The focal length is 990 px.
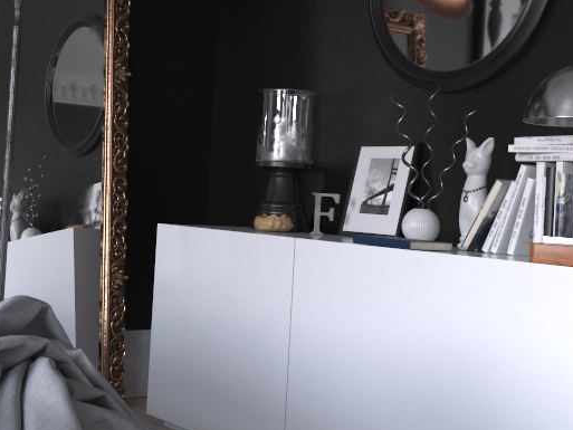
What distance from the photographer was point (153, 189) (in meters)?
4.97

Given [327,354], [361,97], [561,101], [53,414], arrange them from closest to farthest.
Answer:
[53,414] → [561,101] → [327,354] → [361,97]

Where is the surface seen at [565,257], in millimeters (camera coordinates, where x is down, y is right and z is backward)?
(114, 764, -2848)

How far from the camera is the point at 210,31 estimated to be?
5154 mm

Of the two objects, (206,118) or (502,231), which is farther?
(206,118)

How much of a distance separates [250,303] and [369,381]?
2.19ft

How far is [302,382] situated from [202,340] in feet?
2.03

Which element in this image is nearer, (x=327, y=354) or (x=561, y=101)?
(x=561, y=101)

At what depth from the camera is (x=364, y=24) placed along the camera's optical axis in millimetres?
4357

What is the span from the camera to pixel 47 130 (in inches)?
175

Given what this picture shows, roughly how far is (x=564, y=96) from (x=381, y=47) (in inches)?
59.5

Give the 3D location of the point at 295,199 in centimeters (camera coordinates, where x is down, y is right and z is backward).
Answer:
(-7, 4, -441)

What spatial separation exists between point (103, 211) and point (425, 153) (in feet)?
5.05

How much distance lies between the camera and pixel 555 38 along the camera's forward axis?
3.63 meters

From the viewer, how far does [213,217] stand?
515 centimetres

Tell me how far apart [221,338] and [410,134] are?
114 cm

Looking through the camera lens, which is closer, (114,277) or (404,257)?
(404,257)

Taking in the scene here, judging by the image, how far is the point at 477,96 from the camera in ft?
12.7

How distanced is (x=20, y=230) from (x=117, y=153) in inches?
24.4

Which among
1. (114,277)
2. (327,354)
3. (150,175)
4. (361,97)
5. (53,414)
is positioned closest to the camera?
(53,414)

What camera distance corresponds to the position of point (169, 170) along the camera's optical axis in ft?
16.5

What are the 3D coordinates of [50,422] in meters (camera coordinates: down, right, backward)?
(0.35, -0.40, -1.67)

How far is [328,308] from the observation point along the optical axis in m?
3.52
